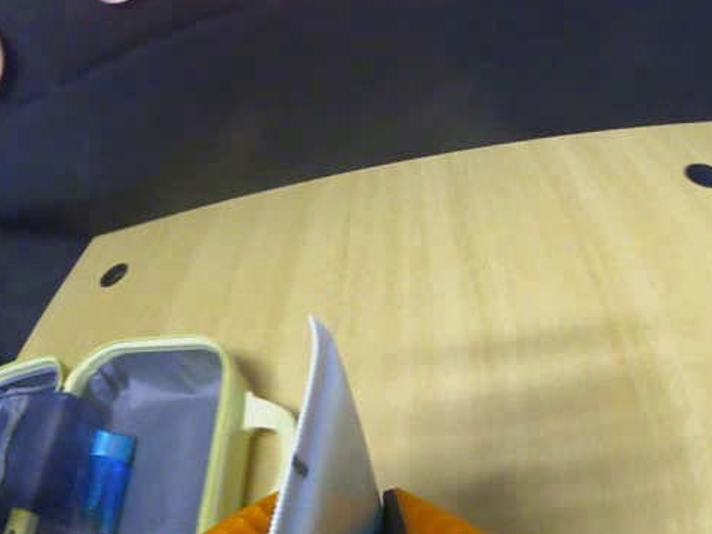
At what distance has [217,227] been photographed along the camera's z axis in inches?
27.17

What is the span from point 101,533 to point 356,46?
625 mm

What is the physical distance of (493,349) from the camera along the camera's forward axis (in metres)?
0.393

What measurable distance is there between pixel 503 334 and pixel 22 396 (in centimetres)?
53.6

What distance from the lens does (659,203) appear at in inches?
18.02

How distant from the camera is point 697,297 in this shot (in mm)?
359

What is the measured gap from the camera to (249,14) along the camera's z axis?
457 millimetres

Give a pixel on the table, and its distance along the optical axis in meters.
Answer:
(564,341), 0.375 meters

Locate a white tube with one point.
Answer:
(327, 460)

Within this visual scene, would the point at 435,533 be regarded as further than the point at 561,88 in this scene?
No

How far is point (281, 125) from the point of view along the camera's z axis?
596 millimetres

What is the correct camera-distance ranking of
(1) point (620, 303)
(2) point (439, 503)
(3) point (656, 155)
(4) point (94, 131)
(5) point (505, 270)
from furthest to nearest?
(4) point (94, 131) > (3) point (656, 155) > (5) point (505, 270) > (1) point (620, 303) > (2) point (439, 503)

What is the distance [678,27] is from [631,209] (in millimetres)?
287

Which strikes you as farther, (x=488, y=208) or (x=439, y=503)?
(x=488, y=208)

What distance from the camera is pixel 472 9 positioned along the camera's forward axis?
44.7 centimetres

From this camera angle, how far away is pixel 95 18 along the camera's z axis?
1.435 feet

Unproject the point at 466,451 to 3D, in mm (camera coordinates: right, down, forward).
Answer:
(85, 157, 328)

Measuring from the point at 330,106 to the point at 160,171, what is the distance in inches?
11.06

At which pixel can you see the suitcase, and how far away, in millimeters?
(209, 356), 406 millimeters

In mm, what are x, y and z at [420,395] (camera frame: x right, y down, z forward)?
(55, 120, 379)
